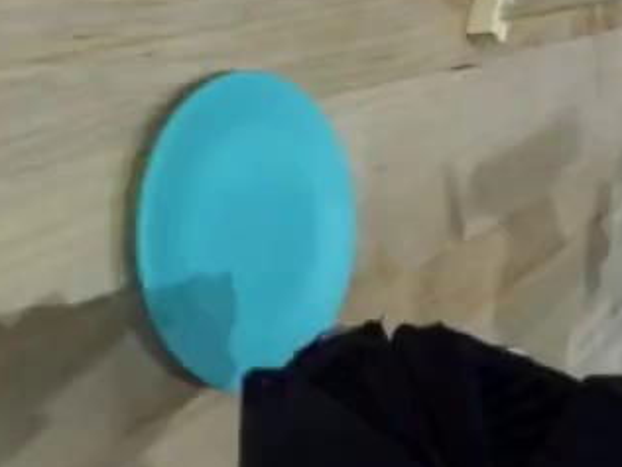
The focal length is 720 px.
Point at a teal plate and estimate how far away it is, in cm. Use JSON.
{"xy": [247, 225], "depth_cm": 26.1}
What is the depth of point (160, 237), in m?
0.232
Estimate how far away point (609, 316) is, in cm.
58.2
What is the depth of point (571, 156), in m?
0.492
